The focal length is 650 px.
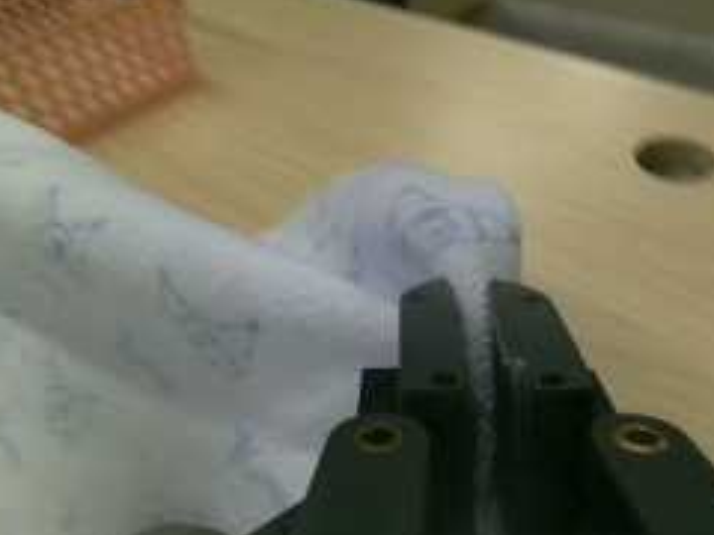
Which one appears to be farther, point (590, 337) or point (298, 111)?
point (298, 111)

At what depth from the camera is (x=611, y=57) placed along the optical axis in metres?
1.53

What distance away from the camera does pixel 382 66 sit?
1.710ft

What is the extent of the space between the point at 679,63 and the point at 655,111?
119.0cm

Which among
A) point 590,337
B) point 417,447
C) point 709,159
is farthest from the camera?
point 709,159

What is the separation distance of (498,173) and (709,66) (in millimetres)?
1273

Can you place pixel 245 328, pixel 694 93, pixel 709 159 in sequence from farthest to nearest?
pixel 694 93 → pixel 709 159 → pixel 245 328

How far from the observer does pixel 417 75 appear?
0.50 m

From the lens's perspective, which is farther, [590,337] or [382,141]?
[382,141]

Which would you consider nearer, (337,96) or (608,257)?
(608,257)

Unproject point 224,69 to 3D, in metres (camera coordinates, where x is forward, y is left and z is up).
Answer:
(0.554, 0.108, 0.163)

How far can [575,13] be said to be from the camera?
152.7 cm

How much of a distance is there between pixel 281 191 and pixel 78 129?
17.8 cm

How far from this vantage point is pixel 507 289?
103 millimetres

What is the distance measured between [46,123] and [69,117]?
1.6 centimetres

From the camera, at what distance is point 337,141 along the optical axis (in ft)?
1.46

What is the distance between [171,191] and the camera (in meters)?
0.43

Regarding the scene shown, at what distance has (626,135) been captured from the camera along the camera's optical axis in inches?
16.04

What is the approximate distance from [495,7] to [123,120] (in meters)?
1.40

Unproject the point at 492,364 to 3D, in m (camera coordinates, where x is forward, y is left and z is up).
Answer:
(0.089, -0.019, -0.014)

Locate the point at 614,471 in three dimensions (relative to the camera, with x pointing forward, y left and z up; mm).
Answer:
(61, -25, -20)

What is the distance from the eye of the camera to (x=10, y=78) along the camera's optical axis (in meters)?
0.44
